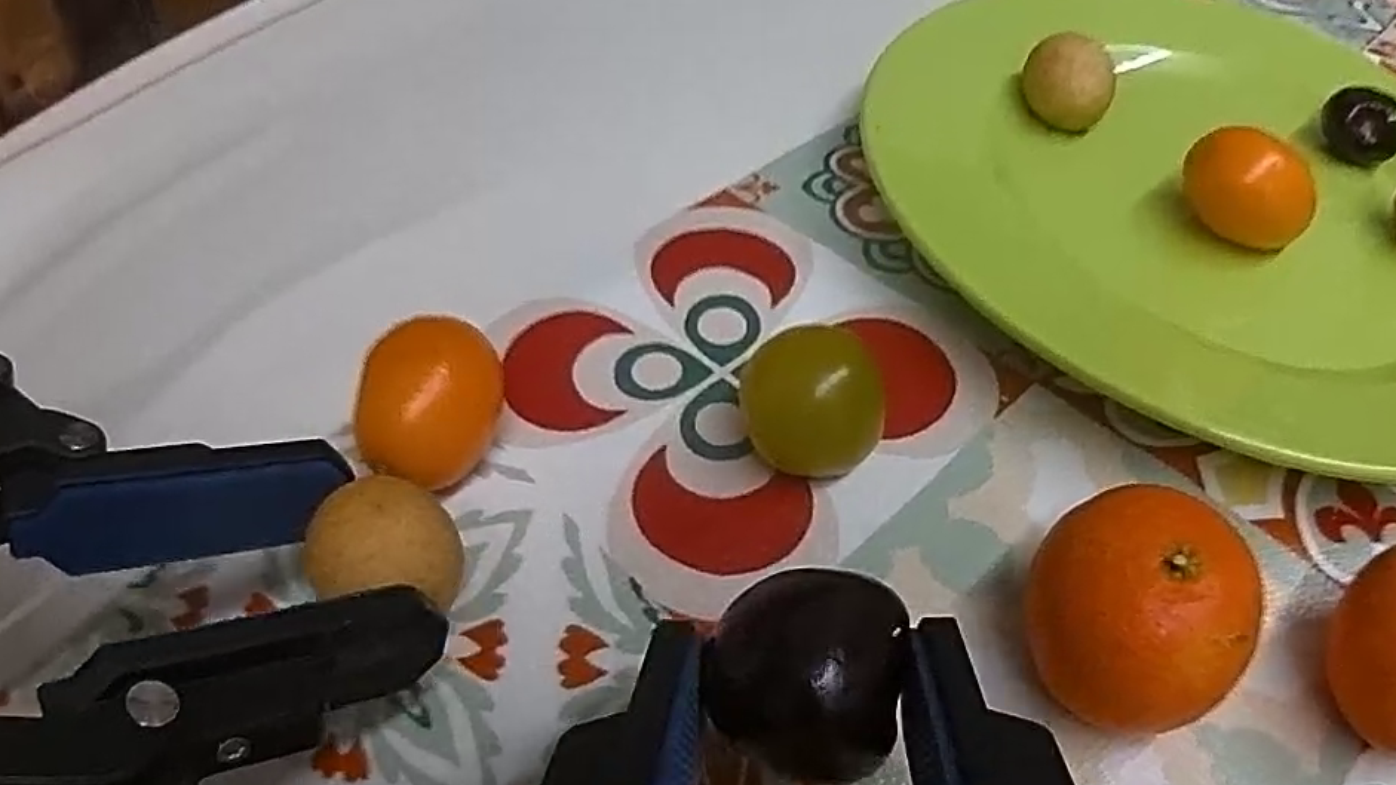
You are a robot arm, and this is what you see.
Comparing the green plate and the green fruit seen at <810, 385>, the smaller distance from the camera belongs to the green fruit.
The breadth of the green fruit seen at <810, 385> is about 2.7 cm.
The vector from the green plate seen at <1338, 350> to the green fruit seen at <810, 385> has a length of 13.4 cm.
